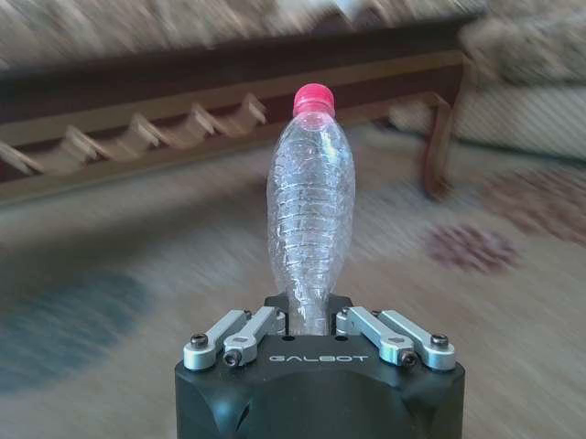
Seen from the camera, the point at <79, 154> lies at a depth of 571 mm.
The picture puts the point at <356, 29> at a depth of 703 mm.
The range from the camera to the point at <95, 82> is 540 mm.
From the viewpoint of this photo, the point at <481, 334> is 590 mm away.
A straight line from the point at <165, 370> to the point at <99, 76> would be 484 mm long.
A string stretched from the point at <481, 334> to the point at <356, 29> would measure 608 mm.
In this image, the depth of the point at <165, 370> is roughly 603 mm.
